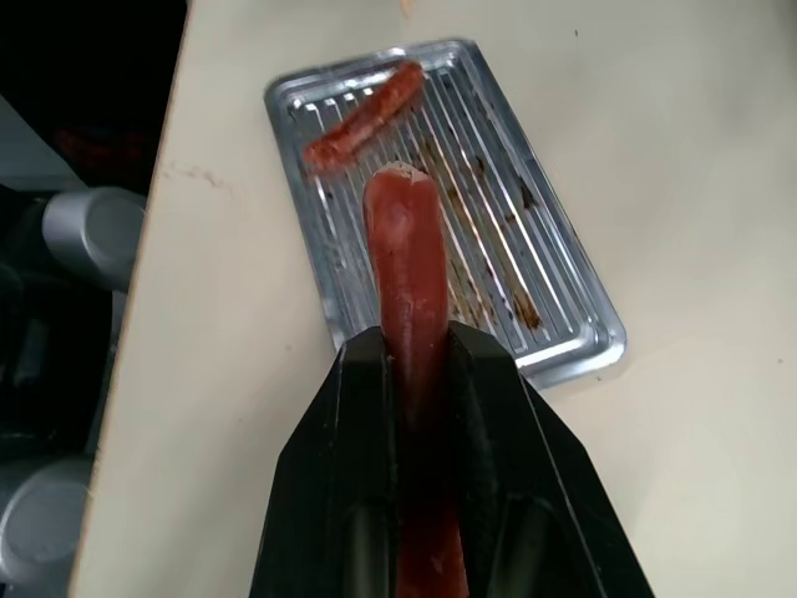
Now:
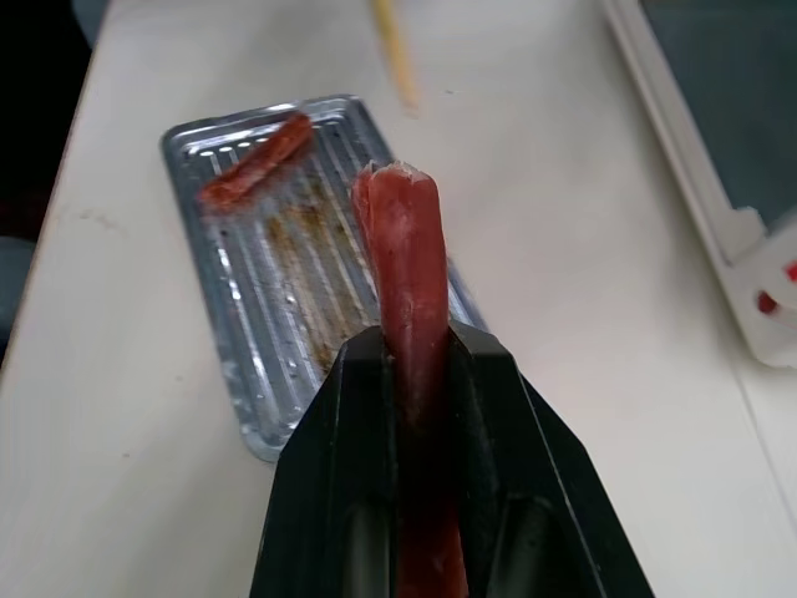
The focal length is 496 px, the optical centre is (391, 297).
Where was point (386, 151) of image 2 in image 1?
[502, 102]
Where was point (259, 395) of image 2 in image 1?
hidden
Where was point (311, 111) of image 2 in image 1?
[422, 58]
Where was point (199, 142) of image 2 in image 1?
[304, 95]
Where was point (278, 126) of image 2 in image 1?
[387, 76]
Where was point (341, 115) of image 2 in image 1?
[454, 63]
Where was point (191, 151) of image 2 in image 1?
[295, 104]
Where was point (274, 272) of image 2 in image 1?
hidden
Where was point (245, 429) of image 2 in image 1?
hidden
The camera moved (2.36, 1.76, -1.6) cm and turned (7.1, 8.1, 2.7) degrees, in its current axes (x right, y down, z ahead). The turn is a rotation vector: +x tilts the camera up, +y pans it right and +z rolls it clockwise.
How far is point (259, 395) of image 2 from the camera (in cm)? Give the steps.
Match in image 1: hidden, so can't triangulate
Depth ≈ 25.1 cm
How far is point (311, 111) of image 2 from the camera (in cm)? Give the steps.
Match in image 1: (422, 58)
Lens distortion: small
Corrected for the turn = (422, 58) rotated by (-7.1, -8.1, -2.7) degrees = (343, 130)
Disparity in x = 343 − 311 = 32 px
Pixels from centre = 343 − 391 = -48 px
Depth = (focal length × move right − pixels from centre × move ahead) ÷ disparity = (496 × 2.36 − (-48) × (-1.6)) ÷ 32 = (1170.56 − 76.8) ÷ 32 = 1093.76 ÷ 32 = 34.2 cm
